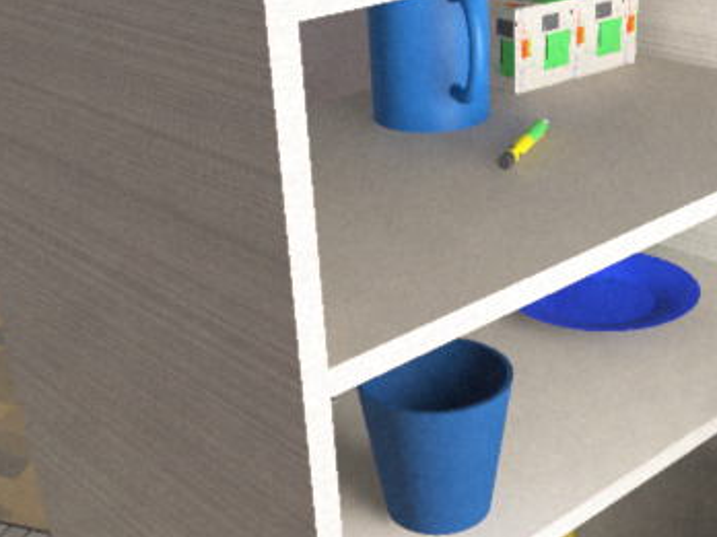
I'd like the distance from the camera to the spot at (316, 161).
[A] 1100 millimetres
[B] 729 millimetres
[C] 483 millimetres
B

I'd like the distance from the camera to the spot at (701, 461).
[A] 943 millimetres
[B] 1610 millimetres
A

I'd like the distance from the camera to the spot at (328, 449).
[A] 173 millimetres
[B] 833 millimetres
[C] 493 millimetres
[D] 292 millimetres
C

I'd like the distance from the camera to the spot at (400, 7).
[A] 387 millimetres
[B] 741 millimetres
B

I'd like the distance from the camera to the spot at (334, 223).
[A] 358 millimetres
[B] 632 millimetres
B

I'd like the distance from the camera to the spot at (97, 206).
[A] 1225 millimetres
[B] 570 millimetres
B

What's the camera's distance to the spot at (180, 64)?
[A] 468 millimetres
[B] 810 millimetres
A

